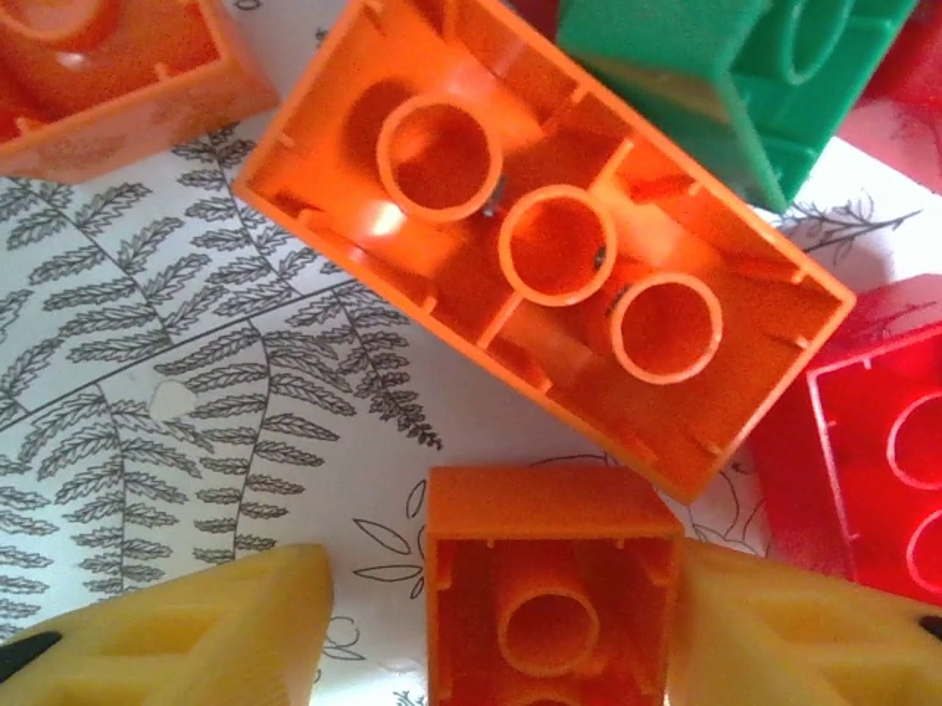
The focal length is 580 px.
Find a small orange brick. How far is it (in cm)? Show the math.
Location: (552, 589)
Endpoints: (430, 586), (677, 586)
Apparent size = 677 - 430 = 247 px
True size ≈ 3.2 cm
Depth = focal length * true size / apparent size = 580 * 3.2 / 247 = 7.5 cm
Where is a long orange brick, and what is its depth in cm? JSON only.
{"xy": [545, 250], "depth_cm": 7.3}
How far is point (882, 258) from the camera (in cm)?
8.8
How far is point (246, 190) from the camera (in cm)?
5.9
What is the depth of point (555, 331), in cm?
7.8
